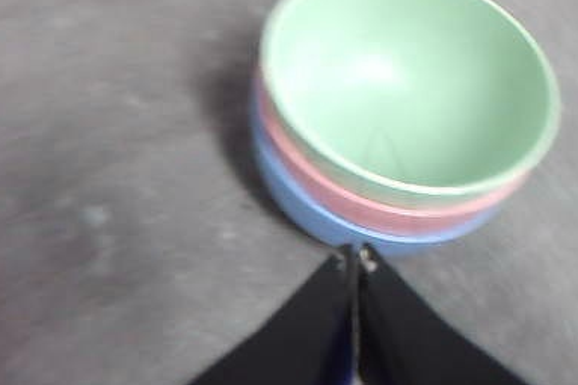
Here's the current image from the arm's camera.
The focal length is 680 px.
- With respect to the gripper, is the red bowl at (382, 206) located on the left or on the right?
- Right.
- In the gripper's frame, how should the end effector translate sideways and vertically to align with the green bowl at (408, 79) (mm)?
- Right 34 millimeters, down 54 millimeters.
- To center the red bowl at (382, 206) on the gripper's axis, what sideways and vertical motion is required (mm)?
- Right 12 millimeters, down 71 millimeters.
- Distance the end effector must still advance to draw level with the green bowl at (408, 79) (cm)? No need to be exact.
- 31 centimeters.
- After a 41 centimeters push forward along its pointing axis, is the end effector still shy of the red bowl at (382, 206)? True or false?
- False.
